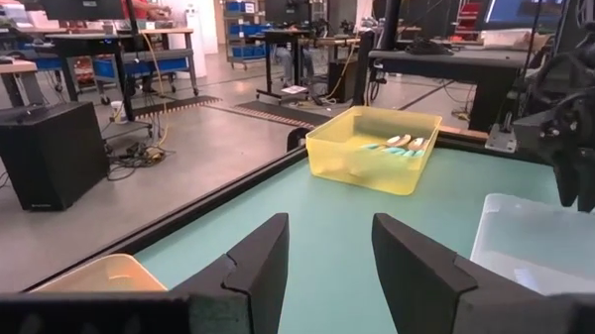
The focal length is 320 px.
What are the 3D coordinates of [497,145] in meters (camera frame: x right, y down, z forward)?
(0.392, -0.043, 0.620)

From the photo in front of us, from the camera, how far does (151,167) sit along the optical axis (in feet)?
8.706

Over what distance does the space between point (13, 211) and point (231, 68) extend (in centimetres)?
450.3

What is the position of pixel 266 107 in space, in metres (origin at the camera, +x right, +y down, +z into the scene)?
(-0.416, -0.793, 4.314)

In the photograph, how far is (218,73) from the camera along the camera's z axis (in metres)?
5.834

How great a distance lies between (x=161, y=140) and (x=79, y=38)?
1213 mm

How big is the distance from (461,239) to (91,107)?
2603 mm

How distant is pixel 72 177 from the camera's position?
213.1 cm

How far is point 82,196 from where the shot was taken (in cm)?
222.5

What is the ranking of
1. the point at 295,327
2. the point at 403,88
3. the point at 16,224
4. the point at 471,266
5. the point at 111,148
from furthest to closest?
the point at 403,88 → the point at 111,148 → the point at 16,224 → the point at 295,327 → the point at 471,266

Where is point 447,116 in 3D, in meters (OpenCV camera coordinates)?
(1.621, -0.545, 3.437)

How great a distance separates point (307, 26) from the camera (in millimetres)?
4149

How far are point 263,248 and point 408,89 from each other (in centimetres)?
476.5

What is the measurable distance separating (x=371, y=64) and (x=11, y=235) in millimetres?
2141

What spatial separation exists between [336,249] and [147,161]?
9.036 feet

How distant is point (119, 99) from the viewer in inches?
156.47

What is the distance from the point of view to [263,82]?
5229 mm

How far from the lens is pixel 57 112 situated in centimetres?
203.1

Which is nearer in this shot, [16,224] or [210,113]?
[16,224]

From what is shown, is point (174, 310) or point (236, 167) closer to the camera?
point (174, 310)

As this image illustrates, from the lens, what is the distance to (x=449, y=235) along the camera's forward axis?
0.389 meters

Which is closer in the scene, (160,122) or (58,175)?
(58,175)

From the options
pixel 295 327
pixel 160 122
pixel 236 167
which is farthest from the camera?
pixel 160 122
